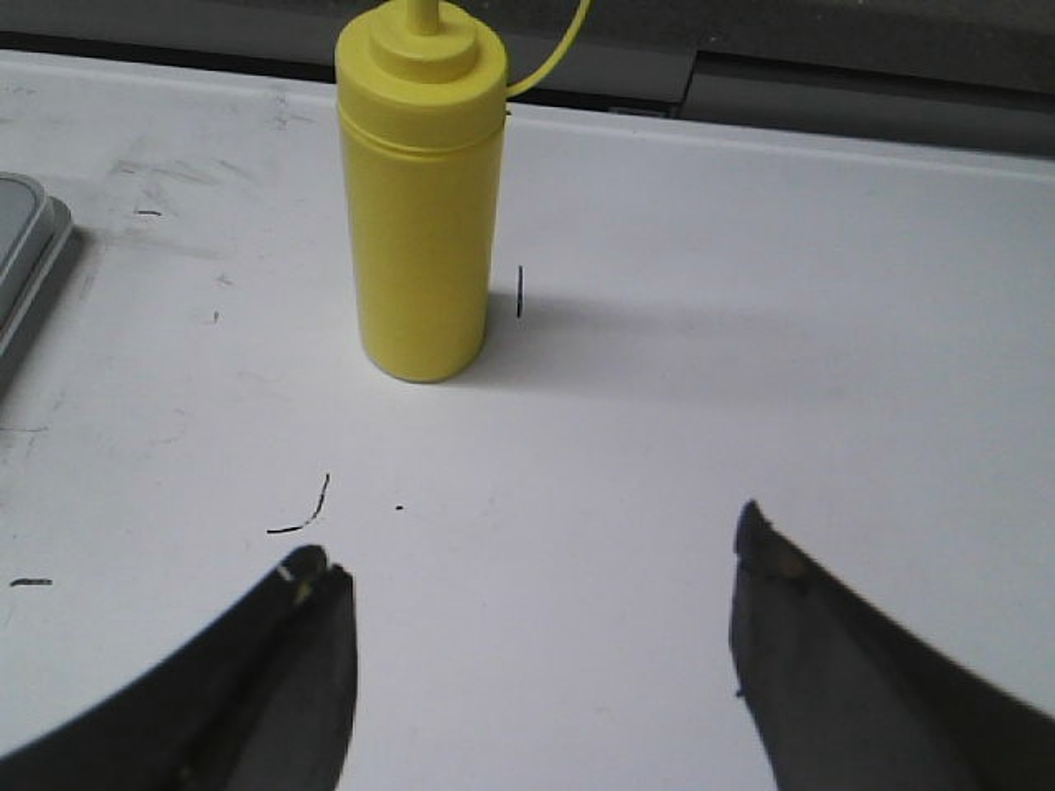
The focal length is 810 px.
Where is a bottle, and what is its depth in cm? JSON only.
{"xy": [422, 66], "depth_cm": 26.9}
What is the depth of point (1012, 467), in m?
0.412
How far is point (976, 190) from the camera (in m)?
0.541
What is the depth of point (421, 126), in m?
0.275
